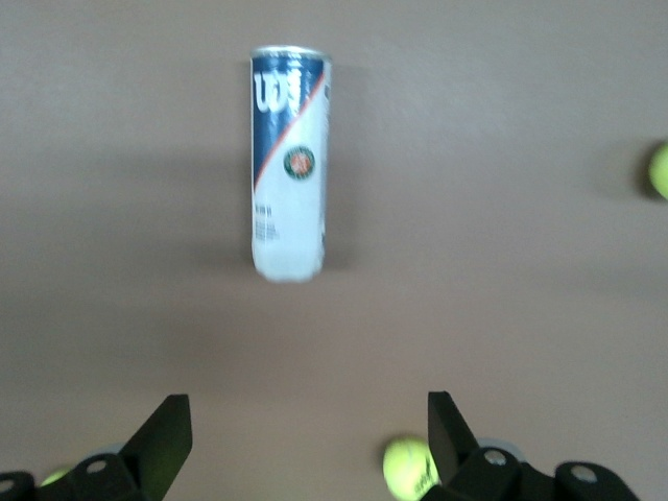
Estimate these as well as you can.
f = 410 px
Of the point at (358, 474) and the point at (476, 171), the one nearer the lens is the point at (476, 171).
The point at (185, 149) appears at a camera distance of 43.1 centimeters.
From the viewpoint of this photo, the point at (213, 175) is 43.8 centimeters away.
